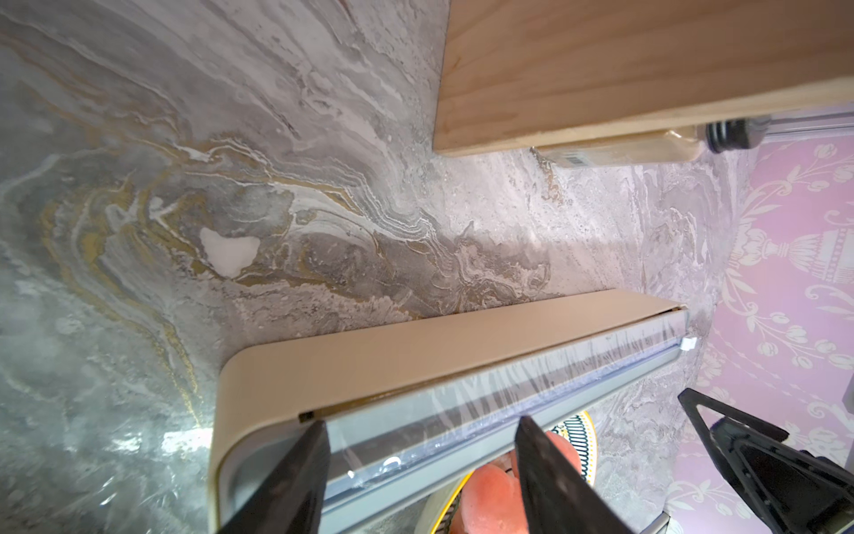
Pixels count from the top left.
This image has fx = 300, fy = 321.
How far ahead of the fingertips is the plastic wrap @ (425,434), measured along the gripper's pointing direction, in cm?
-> 1.3 cm.
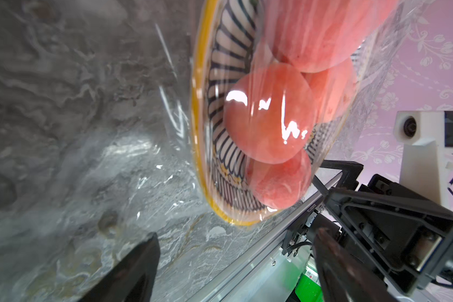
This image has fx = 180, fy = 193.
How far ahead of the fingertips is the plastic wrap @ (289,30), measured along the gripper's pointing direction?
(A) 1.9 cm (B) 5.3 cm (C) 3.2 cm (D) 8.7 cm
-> (C)
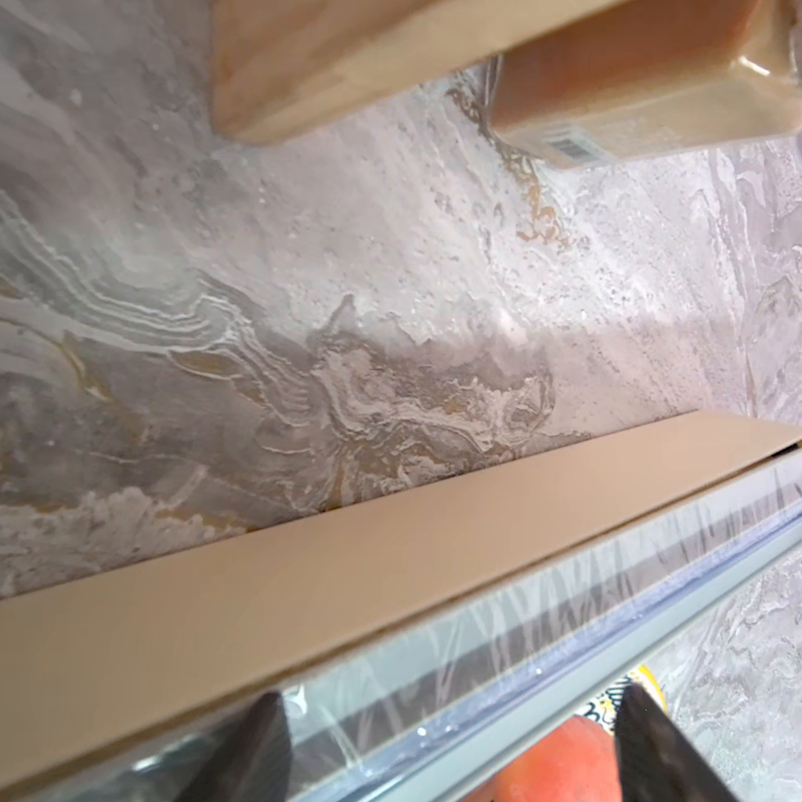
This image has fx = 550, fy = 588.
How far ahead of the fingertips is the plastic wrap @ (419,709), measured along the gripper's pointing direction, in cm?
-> 1.3 cm.
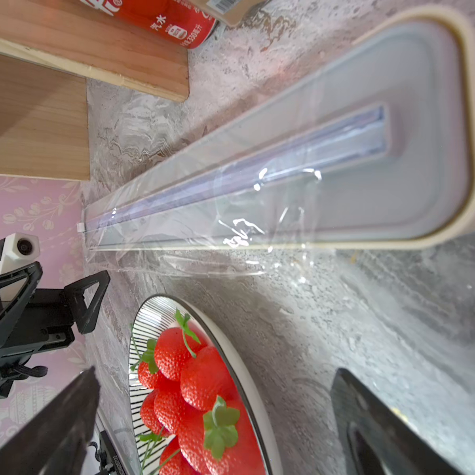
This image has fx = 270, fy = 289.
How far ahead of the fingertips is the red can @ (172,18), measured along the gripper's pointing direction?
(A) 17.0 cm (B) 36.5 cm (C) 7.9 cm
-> (A)
